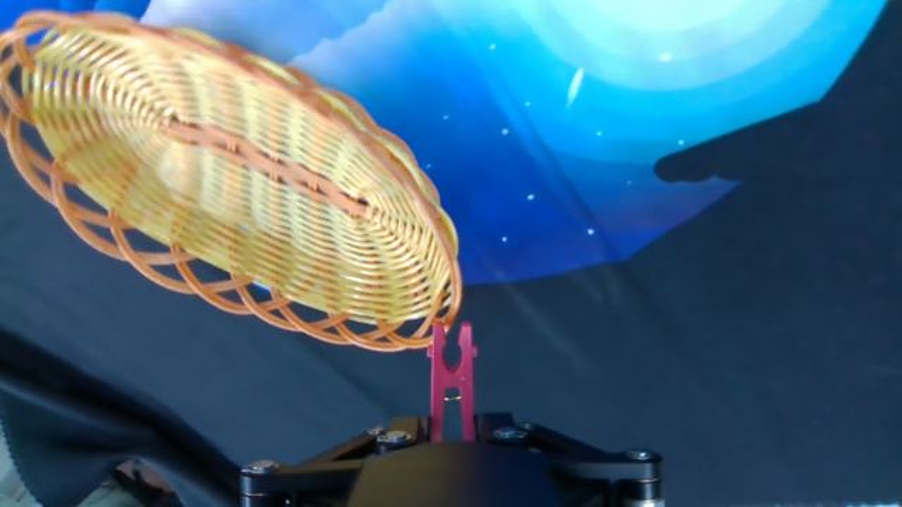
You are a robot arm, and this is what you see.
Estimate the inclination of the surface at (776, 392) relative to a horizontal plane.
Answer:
approximately 0 degrees
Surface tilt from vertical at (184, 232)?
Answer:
approximately 35 degrees
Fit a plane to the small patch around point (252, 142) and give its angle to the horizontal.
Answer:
approximately 3 degrees
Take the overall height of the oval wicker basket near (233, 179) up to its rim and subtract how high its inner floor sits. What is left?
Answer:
approximately 3.5 cm
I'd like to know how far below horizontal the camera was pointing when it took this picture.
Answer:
approximately 42 degrees
